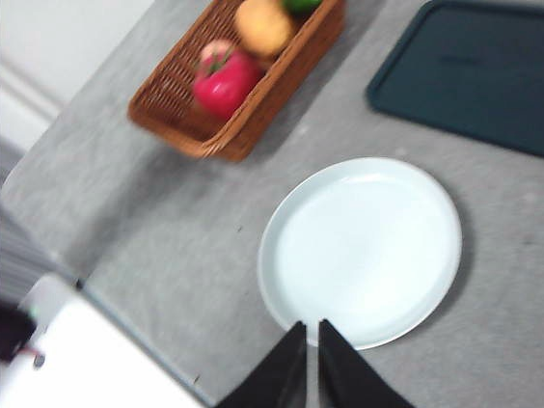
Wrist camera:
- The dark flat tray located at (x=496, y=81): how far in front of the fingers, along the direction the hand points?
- 33.5 cm
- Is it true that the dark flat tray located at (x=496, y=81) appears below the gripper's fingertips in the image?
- No
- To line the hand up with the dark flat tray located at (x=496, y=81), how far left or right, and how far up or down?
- 17.7 cm to the right and 5.4 cm up
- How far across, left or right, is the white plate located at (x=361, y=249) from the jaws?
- 4.6 cm to the right
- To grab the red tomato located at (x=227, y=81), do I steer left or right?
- Left
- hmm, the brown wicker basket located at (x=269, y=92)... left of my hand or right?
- Left
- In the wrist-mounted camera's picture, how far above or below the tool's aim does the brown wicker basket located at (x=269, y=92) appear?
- 4.0 cm up
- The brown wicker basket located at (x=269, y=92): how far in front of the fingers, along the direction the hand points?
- 40.2 cm
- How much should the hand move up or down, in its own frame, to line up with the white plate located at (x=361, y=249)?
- 8.8 cm down
